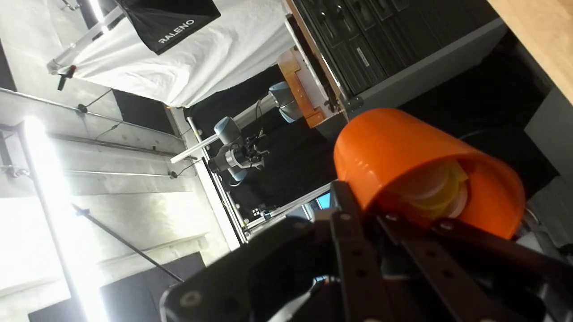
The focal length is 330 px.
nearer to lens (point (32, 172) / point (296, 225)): point (296, 225)
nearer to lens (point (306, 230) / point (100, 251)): point (306, 230)
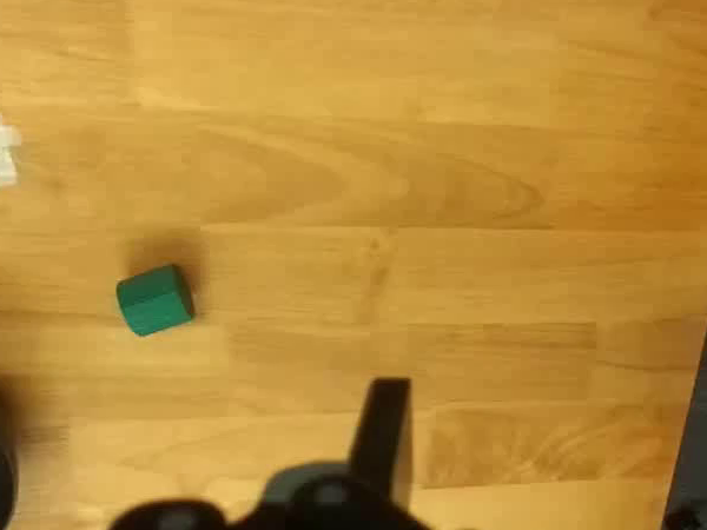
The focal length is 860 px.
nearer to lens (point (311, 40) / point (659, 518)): point (311, 40)
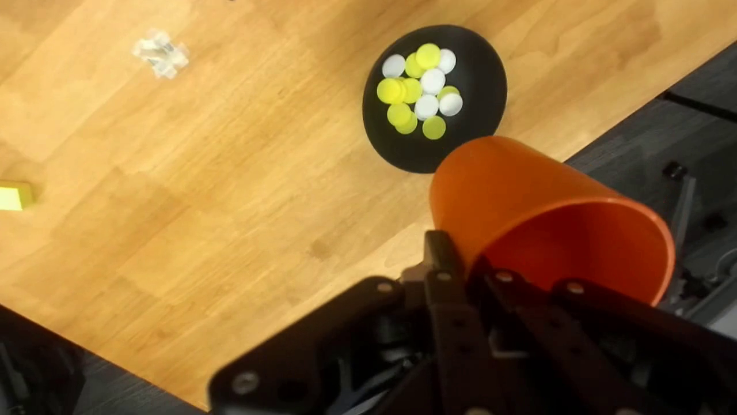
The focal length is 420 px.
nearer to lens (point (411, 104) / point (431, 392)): point (431, 392)
